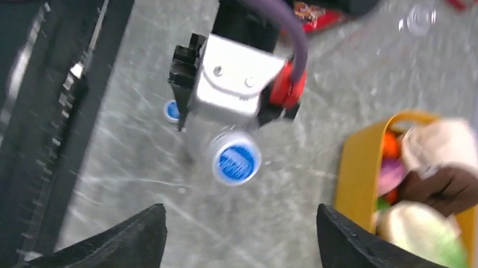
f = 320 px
Which way should the yellow tub seen at (x=356, y=188) be pushed to move it toward the nearest side edge of the photo, right or left?
Right.
If you guide a person facing the camera toward the yellow tub seen at (x=356, y=188) by clock directions, with 12 straight ahead, is it closer to 3 o'clock or 9 o'clock?
9 o'clock.
